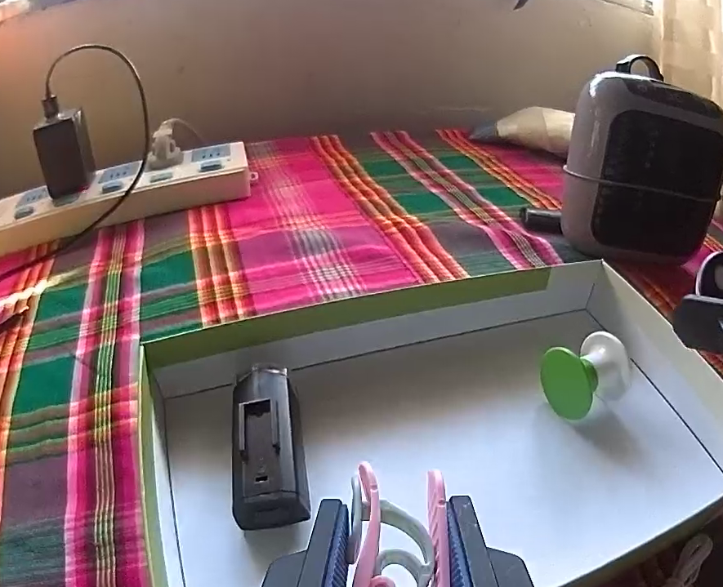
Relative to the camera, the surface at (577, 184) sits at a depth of 30.4 cm.
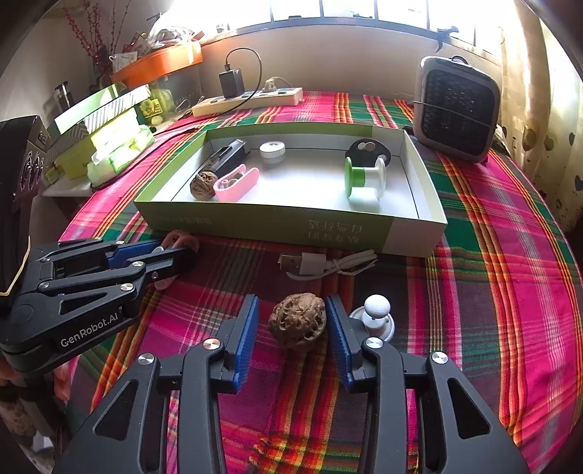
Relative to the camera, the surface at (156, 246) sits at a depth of 14.5 cm.
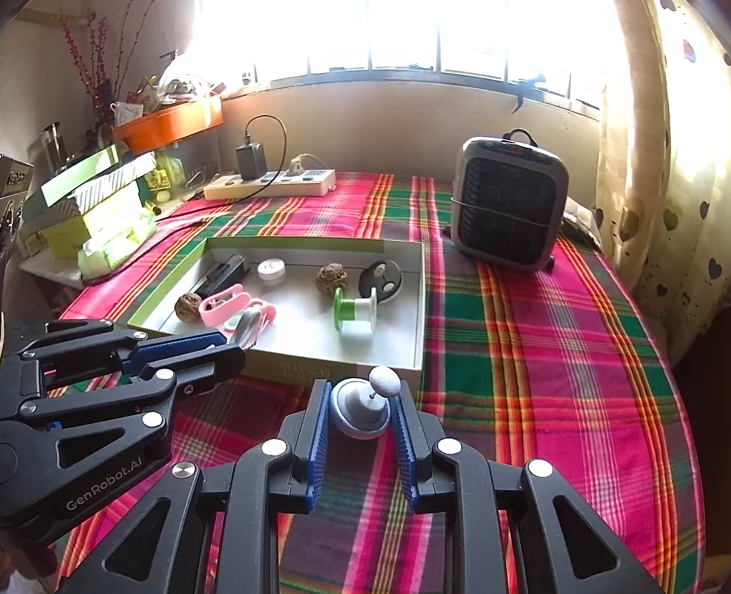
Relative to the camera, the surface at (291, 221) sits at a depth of 39.4 cm.
